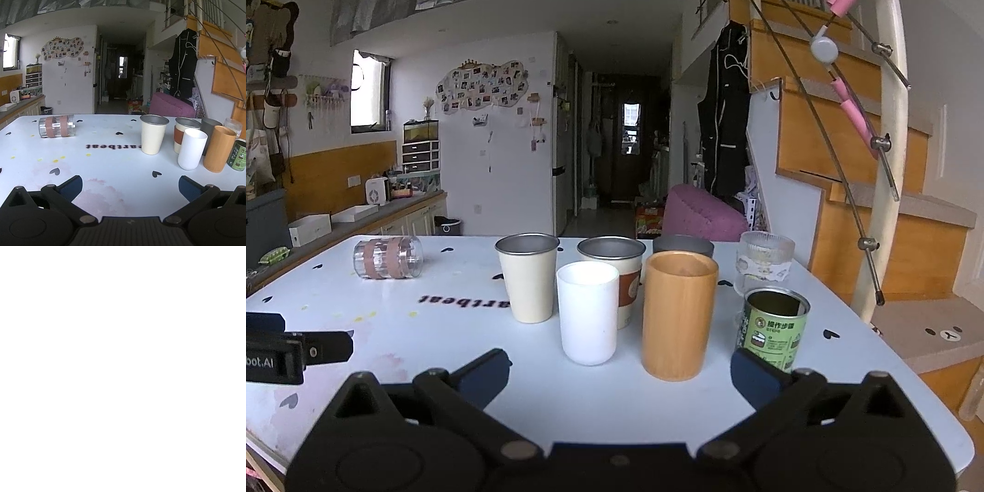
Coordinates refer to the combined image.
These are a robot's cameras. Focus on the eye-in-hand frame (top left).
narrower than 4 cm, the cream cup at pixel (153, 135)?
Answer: No.
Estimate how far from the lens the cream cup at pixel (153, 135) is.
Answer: Approx. 39.5 cm.
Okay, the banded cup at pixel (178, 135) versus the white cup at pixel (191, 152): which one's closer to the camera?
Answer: The white cup.
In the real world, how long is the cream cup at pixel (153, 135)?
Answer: Approx. 12.0 cm.
